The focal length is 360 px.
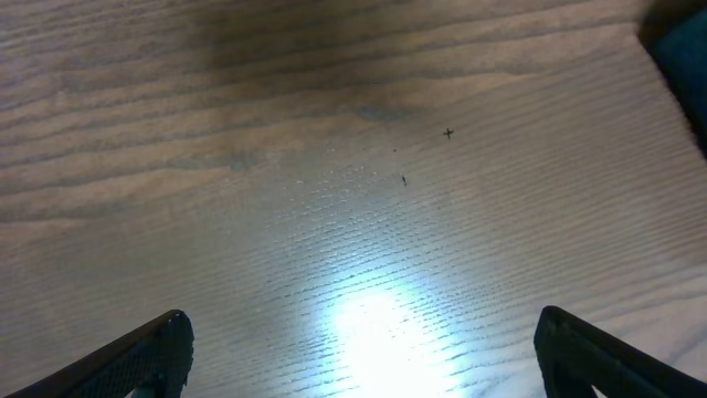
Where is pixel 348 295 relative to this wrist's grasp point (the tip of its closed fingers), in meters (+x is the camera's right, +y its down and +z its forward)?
(-0.004, 0.025, 0.123)

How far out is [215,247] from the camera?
208 mm

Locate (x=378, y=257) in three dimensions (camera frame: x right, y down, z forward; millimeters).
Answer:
(13, 35, 217)

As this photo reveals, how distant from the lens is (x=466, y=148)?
0.214m

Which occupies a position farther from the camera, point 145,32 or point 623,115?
point 623,115

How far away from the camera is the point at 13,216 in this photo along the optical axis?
19.7 cm

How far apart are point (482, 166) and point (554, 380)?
15.5 cm

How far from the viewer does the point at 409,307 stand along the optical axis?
0.730 feet

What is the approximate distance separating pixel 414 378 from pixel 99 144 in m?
0.233

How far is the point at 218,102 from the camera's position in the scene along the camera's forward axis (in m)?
0.199

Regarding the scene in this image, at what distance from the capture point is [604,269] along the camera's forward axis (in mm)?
230

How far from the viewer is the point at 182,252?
20.7 centimetres

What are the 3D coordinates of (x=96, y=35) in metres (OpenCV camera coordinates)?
(-0.139, -0.088, 0.190)

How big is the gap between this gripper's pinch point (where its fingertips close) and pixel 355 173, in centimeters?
12.5

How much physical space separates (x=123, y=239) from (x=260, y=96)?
11.3cm

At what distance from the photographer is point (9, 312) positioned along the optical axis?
20.3 cm

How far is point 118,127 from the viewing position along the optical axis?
19.6 centimetres

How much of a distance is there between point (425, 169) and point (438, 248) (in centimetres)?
4.9

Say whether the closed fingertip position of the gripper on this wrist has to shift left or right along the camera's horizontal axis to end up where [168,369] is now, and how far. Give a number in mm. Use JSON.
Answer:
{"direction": "left", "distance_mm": 44}

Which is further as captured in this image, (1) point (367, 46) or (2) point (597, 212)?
(2) point (597, 212)

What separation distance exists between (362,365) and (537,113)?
188 mm

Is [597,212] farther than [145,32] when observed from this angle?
Yes

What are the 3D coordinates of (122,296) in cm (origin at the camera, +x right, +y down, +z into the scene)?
(-13.7, 5.7, 20.7)

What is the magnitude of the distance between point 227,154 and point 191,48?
2.36 inches

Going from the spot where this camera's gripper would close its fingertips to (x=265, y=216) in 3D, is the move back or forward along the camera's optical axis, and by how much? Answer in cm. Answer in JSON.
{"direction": "forward", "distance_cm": 11.3}
